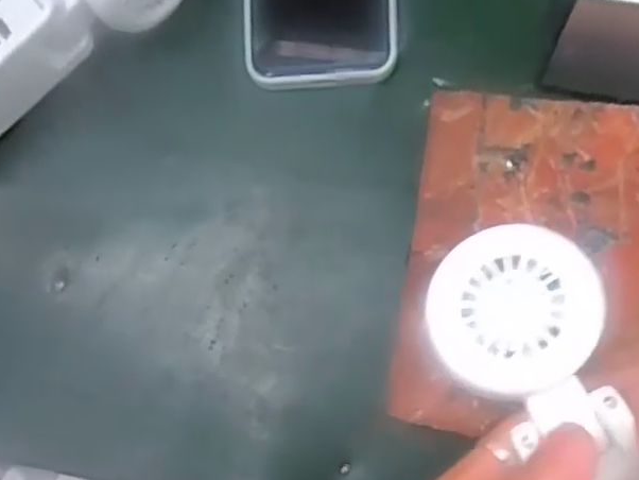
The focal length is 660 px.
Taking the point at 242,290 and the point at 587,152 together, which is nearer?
the point at 587,152

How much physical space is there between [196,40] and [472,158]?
0.152 metres

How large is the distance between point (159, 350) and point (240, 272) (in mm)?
57

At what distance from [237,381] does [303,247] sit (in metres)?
0.074

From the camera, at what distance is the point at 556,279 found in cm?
21.9

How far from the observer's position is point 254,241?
33.8 cm

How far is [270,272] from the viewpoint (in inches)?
13.08

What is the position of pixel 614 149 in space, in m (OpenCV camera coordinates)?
(0.123, -0.036, 0.286)

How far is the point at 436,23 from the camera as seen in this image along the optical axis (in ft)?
1.139

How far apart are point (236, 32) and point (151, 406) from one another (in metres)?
0.188

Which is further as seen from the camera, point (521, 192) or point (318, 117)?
point (318, 117)

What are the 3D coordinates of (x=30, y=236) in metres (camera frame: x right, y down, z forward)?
(-0.148, 0.001, 0.352)

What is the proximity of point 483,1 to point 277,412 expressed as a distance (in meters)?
0.220

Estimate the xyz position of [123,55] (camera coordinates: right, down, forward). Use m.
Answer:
(-0.095, -0.086, 0.352)

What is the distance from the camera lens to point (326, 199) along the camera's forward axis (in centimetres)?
33.5

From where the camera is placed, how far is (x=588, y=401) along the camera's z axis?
21.8 centimetres

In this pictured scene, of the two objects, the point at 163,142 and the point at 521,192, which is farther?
the point at 163,142

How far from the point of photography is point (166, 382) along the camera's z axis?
1.073ft

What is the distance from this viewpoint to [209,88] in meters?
0.349

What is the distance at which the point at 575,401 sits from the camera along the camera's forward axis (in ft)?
0.721

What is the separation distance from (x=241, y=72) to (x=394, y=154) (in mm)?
85
